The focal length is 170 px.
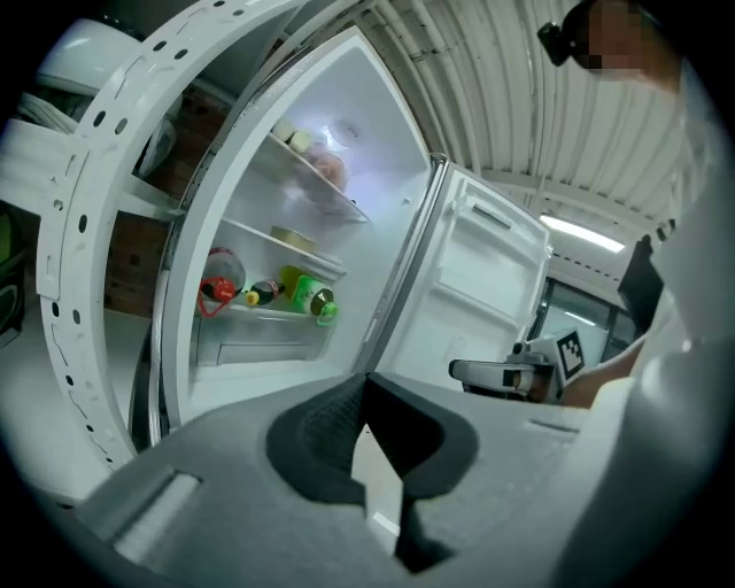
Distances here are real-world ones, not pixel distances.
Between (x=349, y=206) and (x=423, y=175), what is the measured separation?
0.266m

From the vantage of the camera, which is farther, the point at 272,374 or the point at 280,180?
the point at 280,180

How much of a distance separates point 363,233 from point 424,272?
255mm

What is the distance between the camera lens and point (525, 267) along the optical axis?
17.90 inches

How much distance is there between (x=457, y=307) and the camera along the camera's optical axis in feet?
1.525

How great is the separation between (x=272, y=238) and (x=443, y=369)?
1.922 ft

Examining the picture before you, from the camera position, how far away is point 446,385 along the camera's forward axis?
47.4 cm

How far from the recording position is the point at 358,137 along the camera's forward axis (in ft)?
1.422

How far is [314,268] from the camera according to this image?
64.3 cm

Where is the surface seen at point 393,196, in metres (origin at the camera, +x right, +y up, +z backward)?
(0.086, 0.321, -0.538)

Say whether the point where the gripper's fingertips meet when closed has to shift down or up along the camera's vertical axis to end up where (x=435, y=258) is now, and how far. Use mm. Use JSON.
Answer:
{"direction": "up", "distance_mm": 144}

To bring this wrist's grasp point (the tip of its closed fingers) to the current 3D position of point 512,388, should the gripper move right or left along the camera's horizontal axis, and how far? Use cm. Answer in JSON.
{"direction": "right", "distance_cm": 16.7}

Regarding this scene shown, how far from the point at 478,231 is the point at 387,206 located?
299 mm

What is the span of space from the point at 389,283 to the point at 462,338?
0.275m

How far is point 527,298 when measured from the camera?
44.9 cm

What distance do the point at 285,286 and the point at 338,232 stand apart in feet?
0.923

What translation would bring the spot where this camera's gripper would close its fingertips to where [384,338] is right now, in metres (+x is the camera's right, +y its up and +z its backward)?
(0.038, -0.075, -0.362)

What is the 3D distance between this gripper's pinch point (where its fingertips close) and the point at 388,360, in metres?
0.383

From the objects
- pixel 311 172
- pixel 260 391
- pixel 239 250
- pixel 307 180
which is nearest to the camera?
pixel 260 391

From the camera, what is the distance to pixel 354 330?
533 millimetres

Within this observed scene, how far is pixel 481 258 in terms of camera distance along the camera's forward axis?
1.507ft

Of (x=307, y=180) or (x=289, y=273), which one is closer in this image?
(x=307, y=180)

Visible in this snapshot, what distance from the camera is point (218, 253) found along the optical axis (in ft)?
0.982

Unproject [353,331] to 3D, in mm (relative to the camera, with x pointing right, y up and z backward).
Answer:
(-46, -124, -535)

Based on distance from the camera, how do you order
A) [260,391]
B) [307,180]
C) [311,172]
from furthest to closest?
[307,180] > [311,172] > [260,391]

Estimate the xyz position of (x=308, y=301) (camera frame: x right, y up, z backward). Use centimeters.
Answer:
(-17.5, -2.8, -49.7)

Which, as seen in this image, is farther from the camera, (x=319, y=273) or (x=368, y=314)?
(x=319, y=273)
